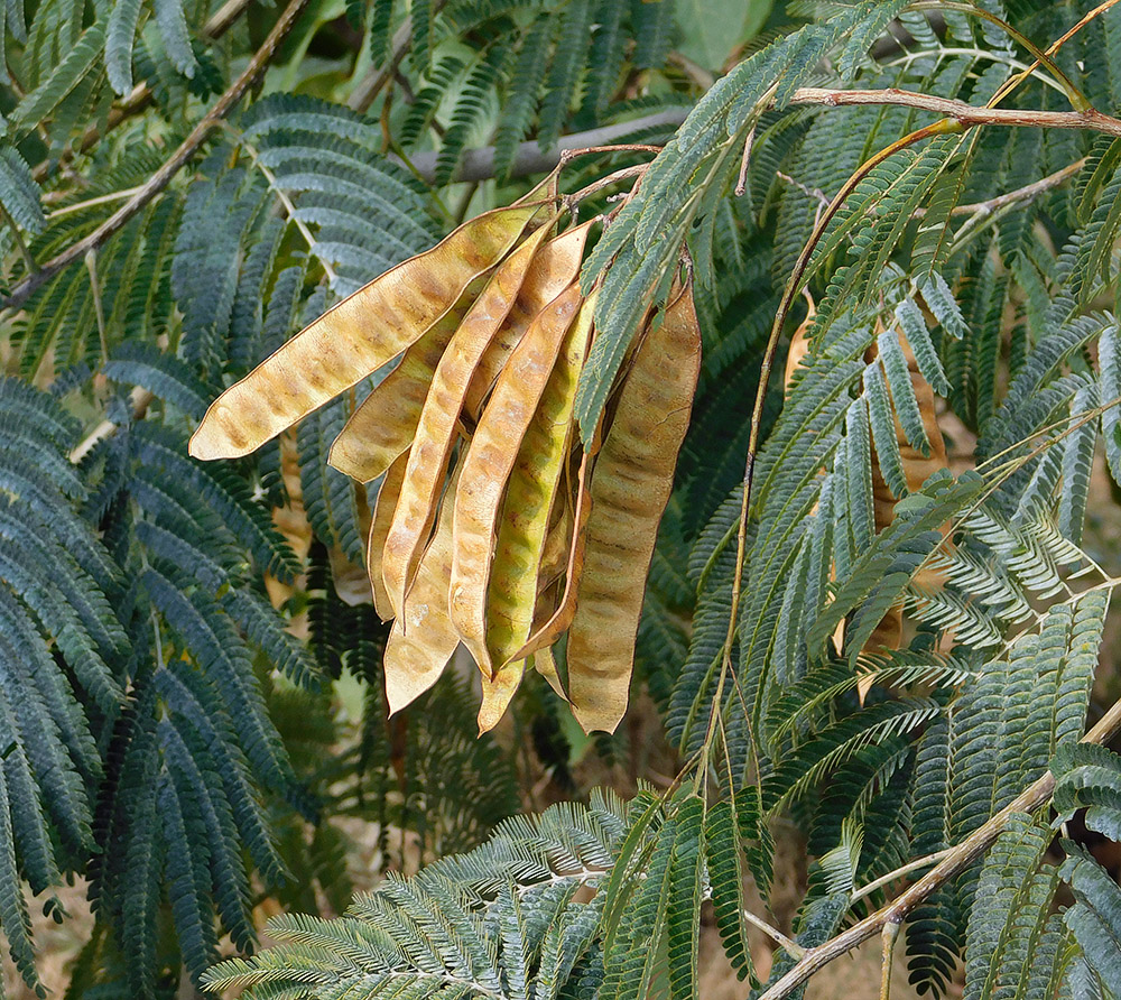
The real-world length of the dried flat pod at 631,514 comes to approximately 0.137 m.
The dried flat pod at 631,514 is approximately 0.020 m in width.
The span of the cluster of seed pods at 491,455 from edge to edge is 0.148 m.
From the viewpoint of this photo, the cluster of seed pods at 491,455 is 0.463 m away.
